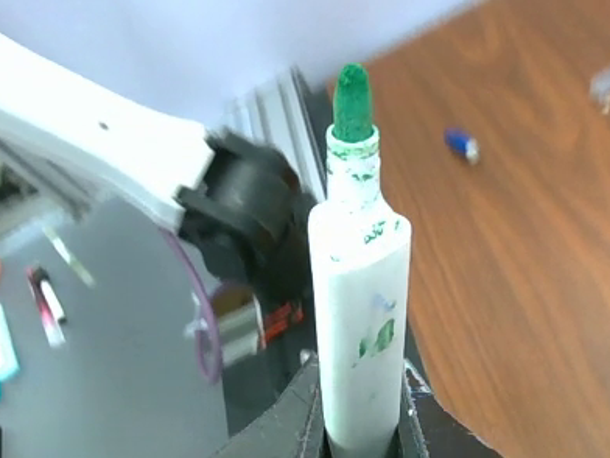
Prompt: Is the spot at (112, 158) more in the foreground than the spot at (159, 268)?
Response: Yes.

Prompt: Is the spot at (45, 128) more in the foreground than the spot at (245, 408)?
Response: Yes.

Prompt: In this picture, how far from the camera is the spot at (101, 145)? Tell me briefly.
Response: 41.3 centimetres from the camera.

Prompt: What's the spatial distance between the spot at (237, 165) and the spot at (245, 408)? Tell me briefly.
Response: I get 19.1 centimetres.

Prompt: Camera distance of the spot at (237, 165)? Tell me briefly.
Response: Maybe 43.2 centimetres.

